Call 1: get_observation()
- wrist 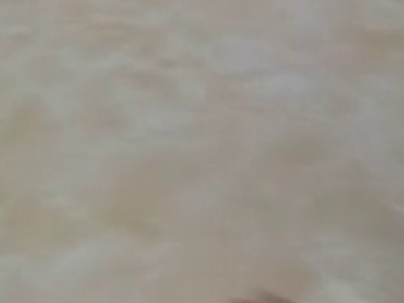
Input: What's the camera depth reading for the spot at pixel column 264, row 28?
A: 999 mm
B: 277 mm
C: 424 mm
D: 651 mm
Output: B: 277 mm
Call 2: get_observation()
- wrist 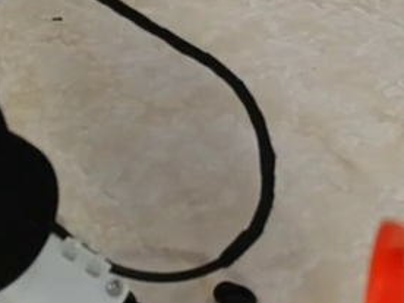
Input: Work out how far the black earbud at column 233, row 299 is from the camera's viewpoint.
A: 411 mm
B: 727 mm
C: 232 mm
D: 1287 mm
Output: A: 411 mm
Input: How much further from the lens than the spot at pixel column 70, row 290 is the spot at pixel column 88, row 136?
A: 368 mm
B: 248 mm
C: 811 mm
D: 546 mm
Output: B: 248 mm
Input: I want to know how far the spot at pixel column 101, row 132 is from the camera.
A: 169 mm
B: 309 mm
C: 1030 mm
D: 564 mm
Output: D: 564 mm
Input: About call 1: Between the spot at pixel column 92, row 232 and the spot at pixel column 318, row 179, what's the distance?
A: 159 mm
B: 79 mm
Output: B: 79 mm
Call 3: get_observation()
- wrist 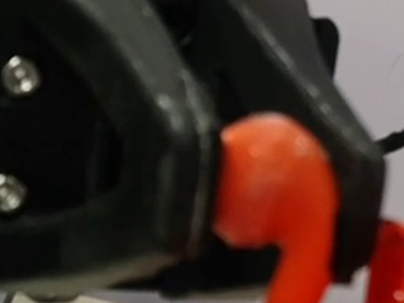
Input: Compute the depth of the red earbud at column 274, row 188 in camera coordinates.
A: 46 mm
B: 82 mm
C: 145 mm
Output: B: 82 mm
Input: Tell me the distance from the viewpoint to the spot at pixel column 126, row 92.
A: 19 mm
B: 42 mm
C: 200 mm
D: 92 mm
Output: D: 92 mm
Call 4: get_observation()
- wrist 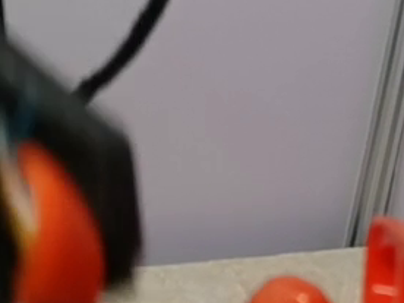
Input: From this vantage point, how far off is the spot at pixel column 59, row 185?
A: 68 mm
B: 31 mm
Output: A: 68 mm
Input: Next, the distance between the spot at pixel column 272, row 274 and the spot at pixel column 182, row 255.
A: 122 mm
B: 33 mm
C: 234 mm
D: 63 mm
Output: A: 122 mm
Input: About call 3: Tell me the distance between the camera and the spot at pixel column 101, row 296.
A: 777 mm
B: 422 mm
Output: A: 777 mm
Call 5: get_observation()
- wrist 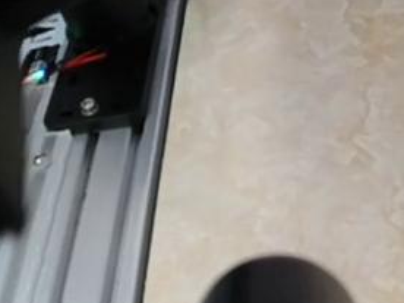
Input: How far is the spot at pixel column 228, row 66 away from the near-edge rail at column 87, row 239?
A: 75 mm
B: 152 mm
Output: B: 152 mm
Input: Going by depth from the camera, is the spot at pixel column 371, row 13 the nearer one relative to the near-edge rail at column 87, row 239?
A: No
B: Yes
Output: A: No
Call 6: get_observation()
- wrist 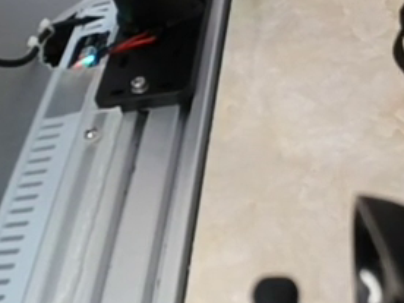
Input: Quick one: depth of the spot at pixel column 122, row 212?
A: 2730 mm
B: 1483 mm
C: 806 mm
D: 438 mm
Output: D: 438 mm
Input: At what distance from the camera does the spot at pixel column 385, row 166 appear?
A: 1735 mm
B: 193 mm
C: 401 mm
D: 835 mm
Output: C: 401 mm
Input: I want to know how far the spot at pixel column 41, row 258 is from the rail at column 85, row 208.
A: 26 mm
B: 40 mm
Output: B: 40 mm
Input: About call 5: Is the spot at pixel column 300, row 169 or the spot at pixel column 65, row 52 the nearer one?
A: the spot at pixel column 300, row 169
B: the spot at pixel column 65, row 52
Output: A: the spot at pixel column 300, row 169
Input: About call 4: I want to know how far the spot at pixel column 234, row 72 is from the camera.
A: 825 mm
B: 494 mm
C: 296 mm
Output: A: 825 mm
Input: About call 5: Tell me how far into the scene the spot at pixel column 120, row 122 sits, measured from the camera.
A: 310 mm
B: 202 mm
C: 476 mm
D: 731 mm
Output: C: 476 mm
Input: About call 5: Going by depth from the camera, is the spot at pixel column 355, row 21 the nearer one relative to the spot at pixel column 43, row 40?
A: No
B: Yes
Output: B: Yes
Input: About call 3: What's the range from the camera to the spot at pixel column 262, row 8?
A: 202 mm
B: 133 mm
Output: B: 133 mm
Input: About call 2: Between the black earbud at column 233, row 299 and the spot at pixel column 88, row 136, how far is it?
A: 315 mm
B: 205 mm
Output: B: 205 mm
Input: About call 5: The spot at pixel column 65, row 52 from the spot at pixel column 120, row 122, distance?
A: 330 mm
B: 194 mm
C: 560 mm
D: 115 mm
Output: D: 115 mm
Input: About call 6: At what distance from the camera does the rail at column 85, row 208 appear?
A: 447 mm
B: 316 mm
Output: A: 447 mm
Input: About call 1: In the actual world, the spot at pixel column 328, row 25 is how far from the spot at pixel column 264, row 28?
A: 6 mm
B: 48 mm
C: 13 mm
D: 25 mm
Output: D: 25 mm
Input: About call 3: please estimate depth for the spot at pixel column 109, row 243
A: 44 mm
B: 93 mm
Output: B: 93 mm
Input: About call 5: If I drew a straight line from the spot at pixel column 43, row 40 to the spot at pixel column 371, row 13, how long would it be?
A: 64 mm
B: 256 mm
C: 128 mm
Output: B: 256 mm
